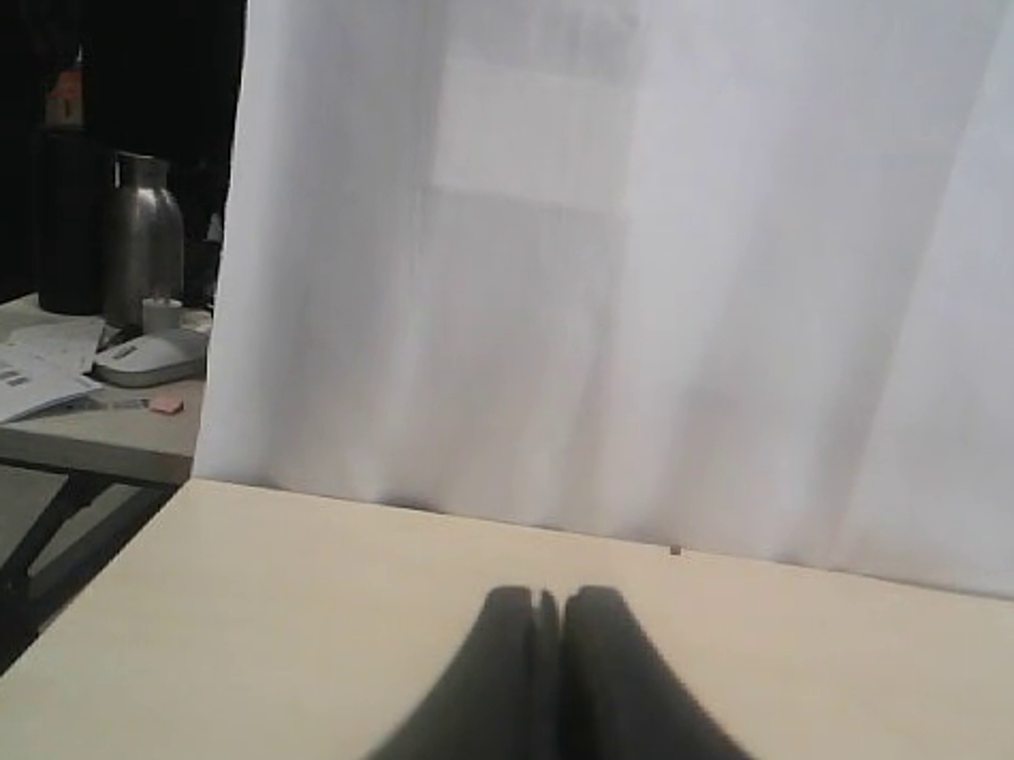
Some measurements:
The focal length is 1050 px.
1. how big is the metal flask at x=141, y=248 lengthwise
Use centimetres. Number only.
13.2
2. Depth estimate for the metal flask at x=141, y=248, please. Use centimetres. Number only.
96.5
